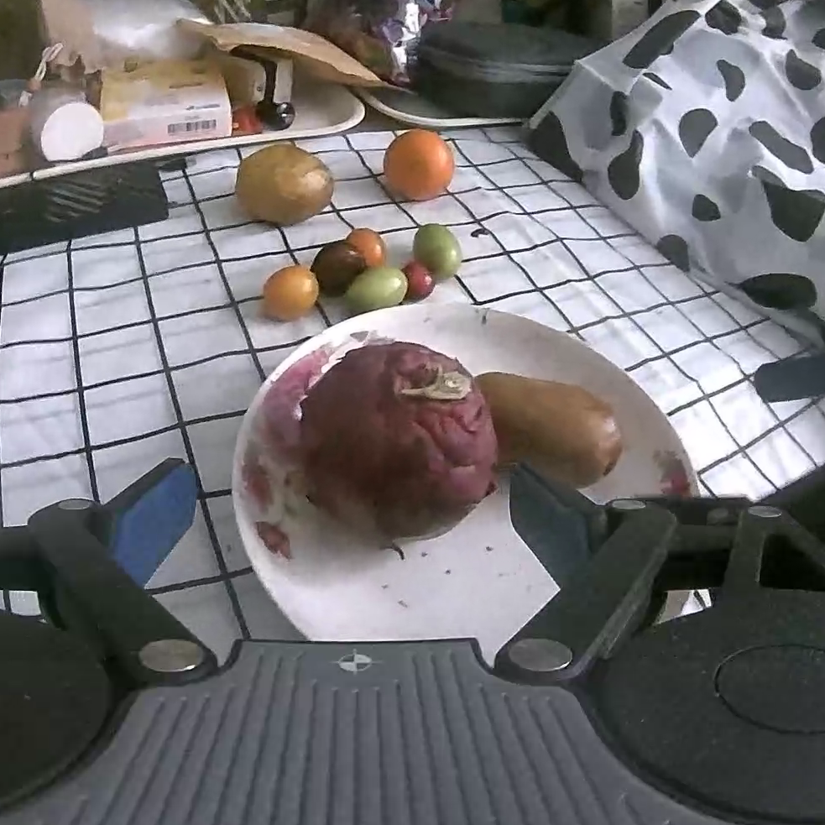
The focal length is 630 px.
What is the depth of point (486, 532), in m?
0.254
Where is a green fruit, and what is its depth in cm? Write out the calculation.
Pixel: (435, 243)
Edge pixels: (418, 230), (458, 269)
Size in the image = sqrt((458 - 418)**2 + (269 - 230)**2) = 56 px
Real size ~ 3.5 cm
Depth = focal length * real size / size in the image = 630 * 3.5 / 56 = 39.4 cm
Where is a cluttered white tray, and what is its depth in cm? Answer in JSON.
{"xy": [327, 107], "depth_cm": 55.3}
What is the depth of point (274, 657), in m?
0.061
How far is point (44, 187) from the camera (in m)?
0.410
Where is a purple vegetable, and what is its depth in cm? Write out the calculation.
Pixel: (398, 429)
Edge pixels: (385, 343), (411, 537)
Size in the image = sqrt((411 - 385)**2 + (537 - 343)**2) = 196 px
Real size ~ 7.1 cm
Depth = focal length * real size / size in the image = 630 * 7.1 / 196 = 22.8 cm
